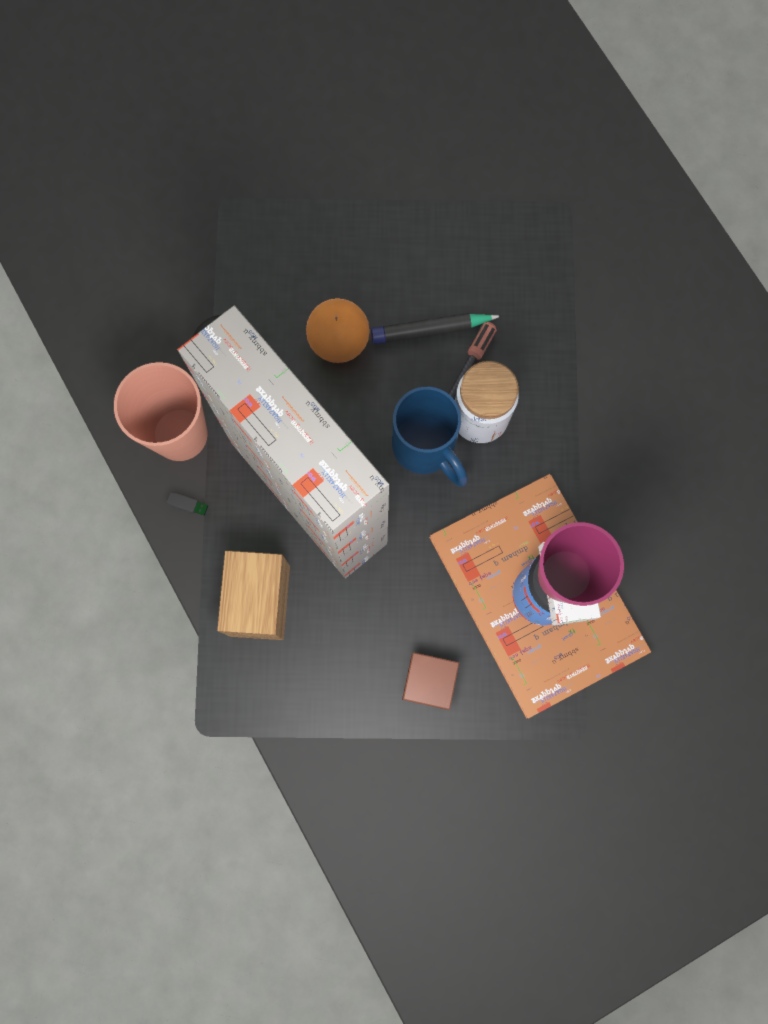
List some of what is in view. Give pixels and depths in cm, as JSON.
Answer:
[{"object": "box", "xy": [290, 441], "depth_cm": 78.1}, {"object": "cup", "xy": [162, 411], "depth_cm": 107.9}]

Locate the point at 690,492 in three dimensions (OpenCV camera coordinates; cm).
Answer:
(33.5, -2.1, 107.7)

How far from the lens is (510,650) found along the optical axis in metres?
1.032

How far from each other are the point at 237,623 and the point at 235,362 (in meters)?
0.286

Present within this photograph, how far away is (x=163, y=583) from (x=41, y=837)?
1.741ft

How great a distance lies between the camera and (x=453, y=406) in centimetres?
100.3

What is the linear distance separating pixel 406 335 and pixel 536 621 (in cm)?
34.5

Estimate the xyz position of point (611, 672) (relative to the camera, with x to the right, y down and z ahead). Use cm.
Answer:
(23.7, 16.7, 102.7)

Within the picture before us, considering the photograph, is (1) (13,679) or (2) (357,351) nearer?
(2) (357,351)

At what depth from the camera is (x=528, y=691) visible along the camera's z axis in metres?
1.024

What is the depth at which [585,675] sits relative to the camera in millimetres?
1027

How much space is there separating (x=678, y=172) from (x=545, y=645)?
22.65 inches

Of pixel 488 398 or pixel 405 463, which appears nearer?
pixel 488 398

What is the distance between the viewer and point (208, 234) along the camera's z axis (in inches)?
44.65

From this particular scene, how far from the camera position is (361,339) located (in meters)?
1.059

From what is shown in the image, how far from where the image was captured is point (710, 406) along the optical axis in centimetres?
109.6

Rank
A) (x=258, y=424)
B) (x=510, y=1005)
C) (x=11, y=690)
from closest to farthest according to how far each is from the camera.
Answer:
(x=258, y=424) < (x=510, y=1005) < (x=11, y=690)

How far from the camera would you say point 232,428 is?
2.960 feet
